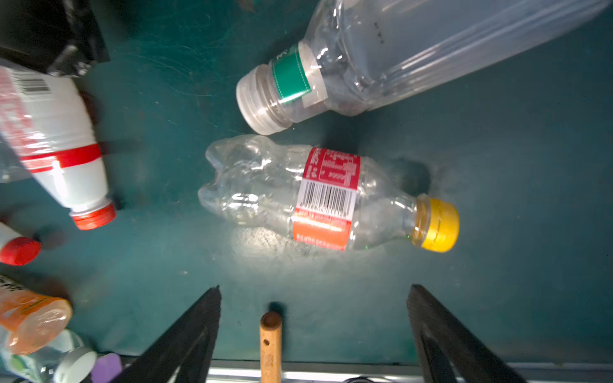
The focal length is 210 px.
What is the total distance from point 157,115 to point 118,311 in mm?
276

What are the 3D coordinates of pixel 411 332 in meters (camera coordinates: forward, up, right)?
(0.199, -0.134, 0.096)

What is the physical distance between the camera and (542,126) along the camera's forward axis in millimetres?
135

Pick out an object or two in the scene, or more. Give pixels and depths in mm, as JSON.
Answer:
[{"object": "crushed yellow-capped bottle", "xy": [319, 196], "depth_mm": 117}]

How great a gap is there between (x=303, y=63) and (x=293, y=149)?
4.5 cm

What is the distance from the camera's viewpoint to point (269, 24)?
154 millimetres

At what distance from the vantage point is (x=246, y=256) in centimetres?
21.8

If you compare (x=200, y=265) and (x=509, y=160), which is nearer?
(x=509, y=160)

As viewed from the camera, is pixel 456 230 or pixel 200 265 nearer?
pixel 456 230

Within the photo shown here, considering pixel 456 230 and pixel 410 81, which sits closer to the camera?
pixel 410 81

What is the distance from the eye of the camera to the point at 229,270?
0.228 metres

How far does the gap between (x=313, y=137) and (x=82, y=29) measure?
6.43 inches

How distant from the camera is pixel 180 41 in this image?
17.1cm

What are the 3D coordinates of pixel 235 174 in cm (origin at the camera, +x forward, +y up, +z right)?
(13.6, 0.2, -4.5)

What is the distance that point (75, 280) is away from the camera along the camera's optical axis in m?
0.296

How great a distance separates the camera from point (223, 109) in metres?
0.179

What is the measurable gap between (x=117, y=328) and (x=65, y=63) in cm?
33.7

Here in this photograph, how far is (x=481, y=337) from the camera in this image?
0.606 ft
